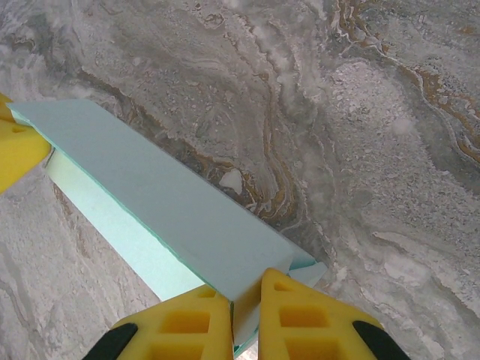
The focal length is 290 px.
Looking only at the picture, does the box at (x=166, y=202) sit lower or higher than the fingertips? higher
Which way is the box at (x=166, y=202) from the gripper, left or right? left
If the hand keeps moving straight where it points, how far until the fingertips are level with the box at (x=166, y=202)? 2.9 cm
